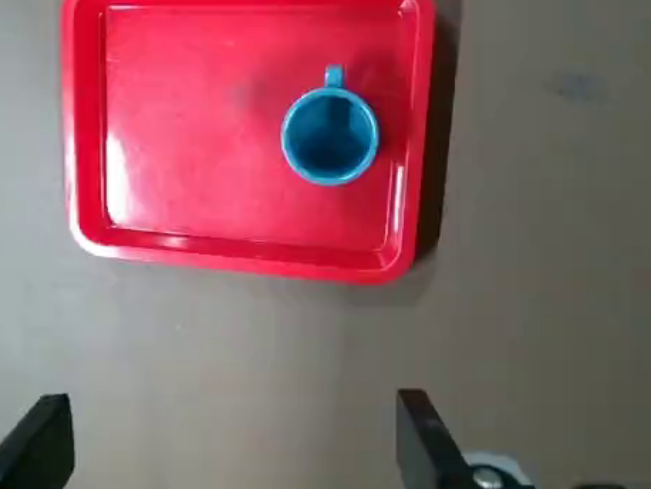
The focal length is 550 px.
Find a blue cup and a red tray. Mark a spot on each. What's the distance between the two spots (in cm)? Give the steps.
Blue cup: pixel (329, 135), depth ≈ 49.5 cm
Red tray: pixel (168, 185), depth ≈ 54.3 cm
Difference across the image ≈ 15.9 cm
Depth difference = 54.3 - 49.5 = 4.8 cm
Distance = √(difference across the image² + depth difference²) = √(15.9² + 4.8²) = 16.6 cm
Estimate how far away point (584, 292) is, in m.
0.478
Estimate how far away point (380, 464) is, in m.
0.548
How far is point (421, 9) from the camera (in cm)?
43.5
